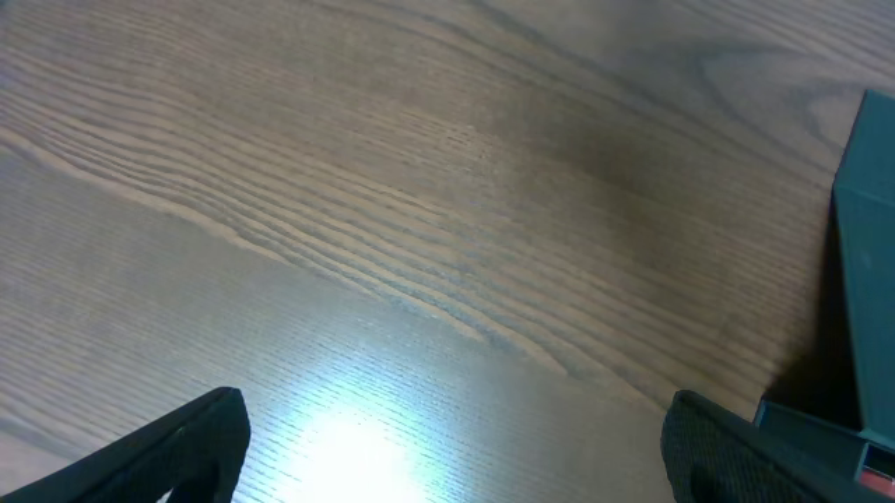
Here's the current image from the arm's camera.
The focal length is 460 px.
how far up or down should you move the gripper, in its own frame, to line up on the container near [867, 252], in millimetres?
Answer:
It's 60 mm down in the gripper's frame.
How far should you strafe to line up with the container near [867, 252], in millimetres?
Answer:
Best guess: 279 mm to the right.
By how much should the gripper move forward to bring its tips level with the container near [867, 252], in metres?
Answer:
About 0.200 m.
